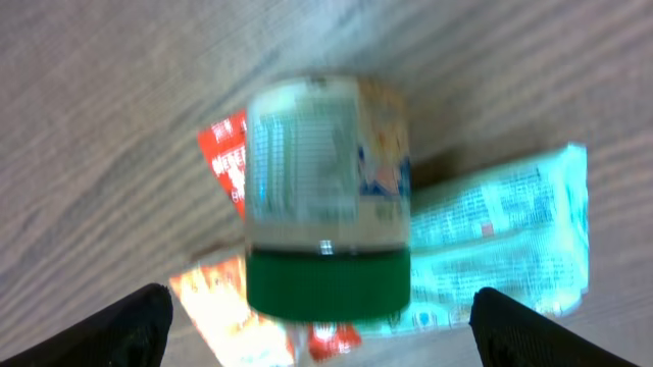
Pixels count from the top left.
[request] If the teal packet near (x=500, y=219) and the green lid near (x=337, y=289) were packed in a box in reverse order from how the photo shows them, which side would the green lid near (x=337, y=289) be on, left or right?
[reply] Right.
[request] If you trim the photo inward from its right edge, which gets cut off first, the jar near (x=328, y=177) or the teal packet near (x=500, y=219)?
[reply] The teal packet.
